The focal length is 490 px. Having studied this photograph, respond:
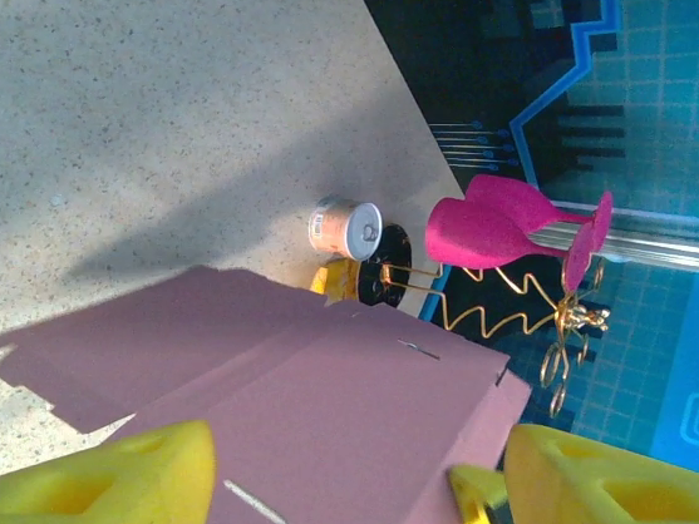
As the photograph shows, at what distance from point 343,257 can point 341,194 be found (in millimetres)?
89

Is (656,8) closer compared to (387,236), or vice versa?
(656,8)

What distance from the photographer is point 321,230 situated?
0.619 meters

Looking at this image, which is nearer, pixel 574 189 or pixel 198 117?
pixel 198 117

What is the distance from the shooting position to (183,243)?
48.8 centimetres

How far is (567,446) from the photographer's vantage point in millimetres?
78

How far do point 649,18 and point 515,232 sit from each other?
25.5cm

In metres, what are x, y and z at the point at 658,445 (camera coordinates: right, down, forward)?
(0.461, 0.275, 0.715)

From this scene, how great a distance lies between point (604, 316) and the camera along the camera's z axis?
0.580 m

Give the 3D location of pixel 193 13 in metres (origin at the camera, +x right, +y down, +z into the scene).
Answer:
(-0.143, -0.229, 0.450)

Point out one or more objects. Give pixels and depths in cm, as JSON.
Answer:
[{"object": "cups", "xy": [503, 226], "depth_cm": 55.2}]

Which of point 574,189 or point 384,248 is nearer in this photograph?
point 384,248

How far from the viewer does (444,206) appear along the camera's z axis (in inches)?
23.27

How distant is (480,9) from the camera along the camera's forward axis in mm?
576

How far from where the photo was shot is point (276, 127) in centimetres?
55.6

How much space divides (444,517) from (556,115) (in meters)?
0.596

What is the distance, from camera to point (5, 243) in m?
0.364

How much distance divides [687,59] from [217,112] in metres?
0.501
